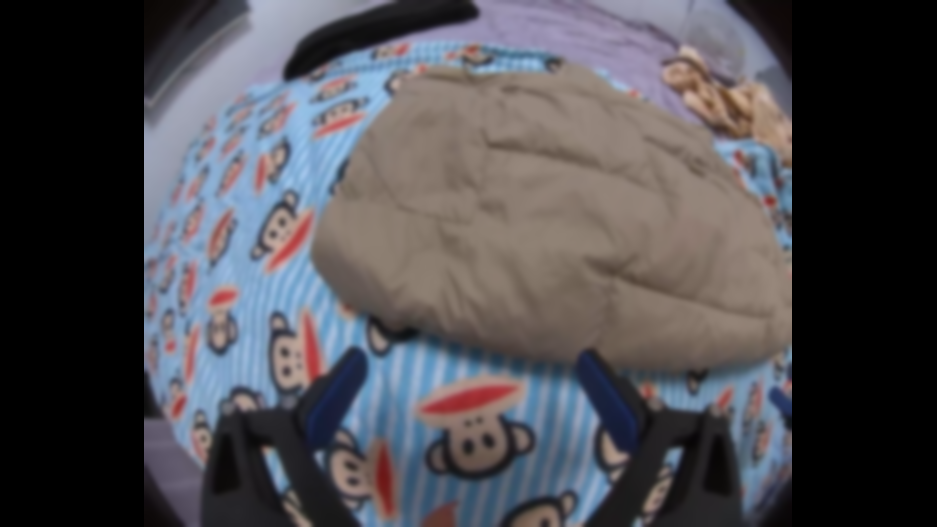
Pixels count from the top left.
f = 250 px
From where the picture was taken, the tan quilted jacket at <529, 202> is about 13.3 cm away.
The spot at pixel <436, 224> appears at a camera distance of 15.0 cm.
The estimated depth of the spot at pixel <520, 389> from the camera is 15.9 cm.
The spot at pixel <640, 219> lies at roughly 11.6 cm from the camera.
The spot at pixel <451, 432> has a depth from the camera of 14.6 cm.
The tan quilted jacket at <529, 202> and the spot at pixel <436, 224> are 5.7 cm apart.
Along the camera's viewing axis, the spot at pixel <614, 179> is 12.9 cm out.
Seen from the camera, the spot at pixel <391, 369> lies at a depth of 16.0 cm.
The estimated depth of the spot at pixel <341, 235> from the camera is 14.1 cm.
